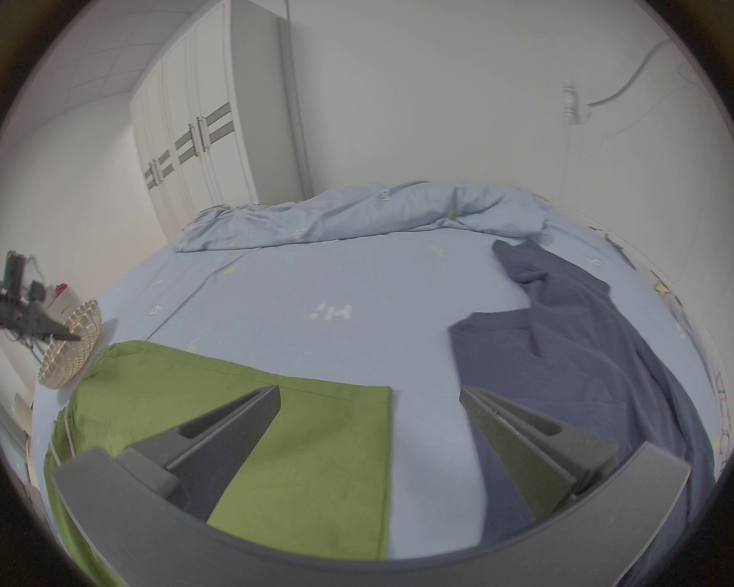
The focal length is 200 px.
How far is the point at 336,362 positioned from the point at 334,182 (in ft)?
4.78

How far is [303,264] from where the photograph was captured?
0.36 m

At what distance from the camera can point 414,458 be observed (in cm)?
11.2

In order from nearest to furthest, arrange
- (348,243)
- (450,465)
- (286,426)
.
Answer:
(450,465), (286,426), (348,243)

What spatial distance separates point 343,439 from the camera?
12.5 cm

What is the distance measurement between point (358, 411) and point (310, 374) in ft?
0.20

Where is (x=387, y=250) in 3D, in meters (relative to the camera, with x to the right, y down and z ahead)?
(0.040, -0.082, 0.372)

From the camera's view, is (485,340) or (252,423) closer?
(252,423)

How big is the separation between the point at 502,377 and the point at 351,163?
4.800ft

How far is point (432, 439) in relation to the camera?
0.12 m

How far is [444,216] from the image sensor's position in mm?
450

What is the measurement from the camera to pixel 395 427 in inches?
5.19

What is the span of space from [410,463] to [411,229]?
0.44 metres

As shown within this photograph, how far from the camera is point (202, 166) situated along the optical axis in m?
0.93

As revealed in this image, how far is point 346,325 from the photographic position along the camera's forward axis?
225mm

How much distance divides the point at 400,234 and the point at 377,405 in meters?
0.37

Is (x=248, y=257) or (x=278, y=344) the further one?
(x=248, y=257)

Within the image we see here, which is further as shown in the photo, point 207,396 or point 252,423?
point 207,396

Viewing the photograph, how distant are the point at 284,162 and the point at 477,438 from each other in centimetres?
157.3

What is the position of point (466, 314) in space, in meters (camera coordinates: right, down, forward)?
(0.118, 0.024, 0.218)

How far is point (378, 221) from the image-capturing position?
0.44 metres

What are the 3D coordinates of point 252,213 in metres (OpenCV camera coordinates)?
(-0.368, -0.256, 0.558)

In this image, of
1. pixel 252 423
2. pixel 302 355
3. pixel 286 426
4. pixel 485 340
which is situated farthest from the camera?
pixel 302 355
